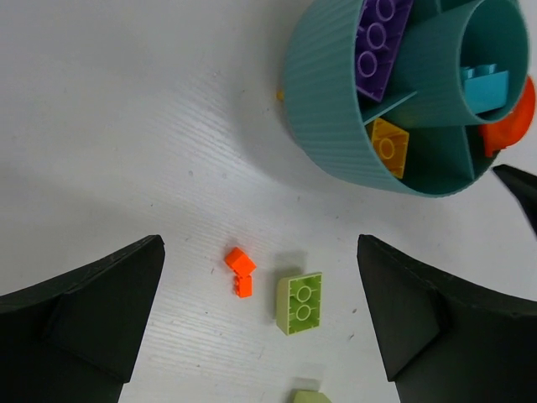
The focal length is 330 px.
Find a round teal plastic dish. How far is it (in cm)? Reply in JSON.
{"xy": [446, 159], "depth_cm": 22.8}
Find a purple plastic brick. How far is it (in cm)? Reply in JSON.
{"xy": [384, 17], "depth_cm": 18.4}
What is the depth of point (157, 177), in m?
0.217
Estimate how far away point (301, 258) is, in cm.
28.0
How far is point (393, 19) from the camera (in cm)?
18.6
